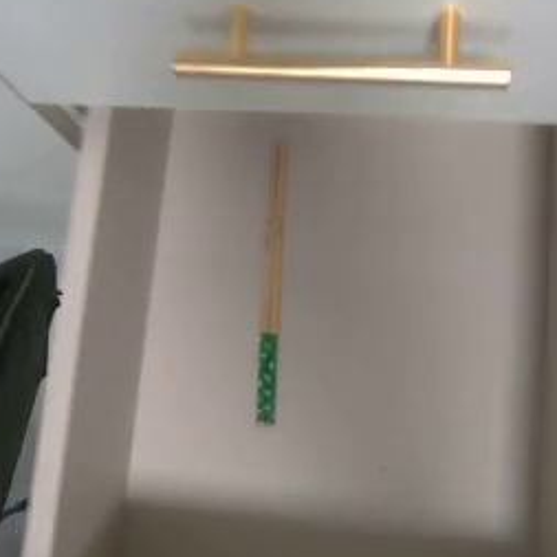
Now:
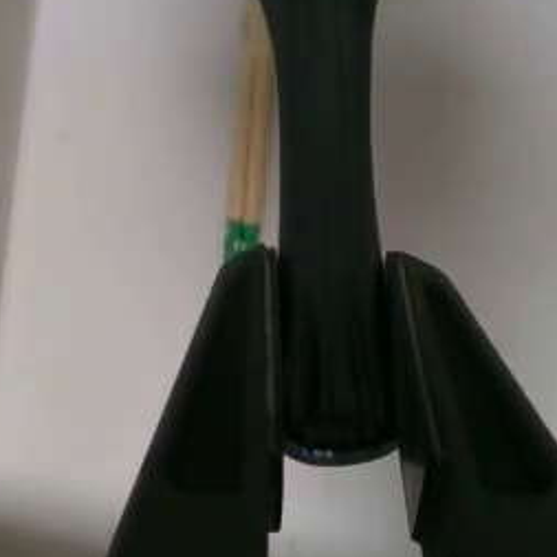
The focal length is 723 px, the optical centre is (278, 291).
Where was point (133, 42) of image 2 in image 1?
[212, 247]
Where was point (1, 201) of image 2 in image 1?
[145, 328]
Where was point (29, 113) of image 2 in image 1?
[158, 282]
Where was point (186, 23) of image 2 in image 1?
[239, 237]
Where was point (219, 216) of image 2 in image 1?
[260, 332]
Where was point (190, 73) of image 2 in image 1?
[242, 261]
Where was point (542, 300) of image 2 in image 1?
[422, 366]
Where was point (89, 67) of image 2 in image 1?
[190, 259]
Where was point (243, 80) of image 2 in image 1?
[270, 264]
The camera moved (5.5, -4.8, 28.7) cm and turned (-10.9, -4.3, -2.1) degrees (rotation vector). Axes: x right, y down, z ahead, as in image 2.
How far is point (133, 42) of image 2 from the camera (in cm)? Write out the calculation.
Same point in image 1: (212, 247)
Lens distortion: small
Corrected for the turn = (212, 247) rotated by (10.9, 4.3, 2.1) degrees = (270, 105)
Parallax in x = 270 - 133 = 137 px
Pixels from centre = 270 - 278 = -8 px
Depth = (focal length * move right - pixels from centre * move ahead) / parallax = (723 * 5.5 - (-8) * 28.7) / 137 = (3976.5 - (-229.6)) / 137 = 4206.1 / 137 = 30.7 cm
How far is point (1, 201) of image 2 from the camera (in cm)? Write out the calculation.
Same point in image 1: (145, 328)
Lens distortion: small
Corrected for the turn = (145, 328) rotated by (10.9, 4.3, 2.1) degrees = (201, 186)
Parallax in x = 201 - 1 = 200 px
Pixels from centre = 201 - 278 = -77 px
Depth = (focal length * move right - pixels from centre * move ahead) / parallax = (723 * 5.5 - (-77) * 28.7) / 200 = (3976.5 - (-2209.9)) / 200 = 6186.4 / 200 = 30.9 cm
